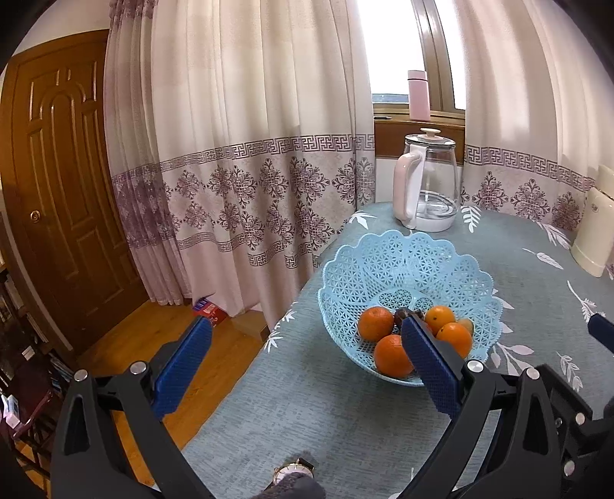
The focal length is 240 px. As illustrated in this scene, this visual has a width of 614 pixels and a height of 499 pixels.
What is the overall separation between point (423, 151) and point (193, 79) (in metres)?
0.861

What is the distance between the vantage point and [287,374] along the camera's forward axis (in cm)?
21.7

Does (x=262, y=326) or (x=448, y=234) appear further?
(x=262, y=326)

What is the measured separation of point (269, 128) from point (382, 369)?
0.679 metres

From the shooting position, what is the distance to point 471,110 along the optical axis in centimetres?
40.1

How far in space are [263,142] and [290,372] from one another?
688mm

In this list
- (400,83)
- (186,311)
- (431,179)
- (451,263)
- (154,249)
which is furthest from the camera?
(186,311)

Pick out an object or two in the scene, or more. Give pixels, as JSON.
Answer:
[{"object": "wooden door", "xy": [65, 192]}]

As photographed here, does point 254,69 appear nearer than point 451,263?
No

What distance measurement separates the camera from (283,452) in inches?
5.66

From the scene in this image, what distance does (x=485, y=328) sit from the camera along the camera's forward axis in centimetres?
19.0

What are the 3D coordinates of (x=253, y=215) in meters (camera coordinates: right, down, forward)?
(-0.177, -0.123, 0.796)

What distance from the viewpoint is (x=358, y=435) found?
0.502 ft

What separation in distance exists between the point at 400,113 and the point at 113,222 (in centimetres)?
168.3

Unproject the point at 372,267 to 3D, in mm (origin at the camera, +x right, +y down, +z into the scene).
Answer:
(92, 21, 312)

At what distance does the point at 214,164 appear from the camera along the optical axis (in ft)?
2.780

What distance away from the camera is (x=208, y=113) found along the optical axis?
750 millimetres

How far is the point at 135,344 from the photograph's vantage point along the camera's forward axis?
3.630 ft
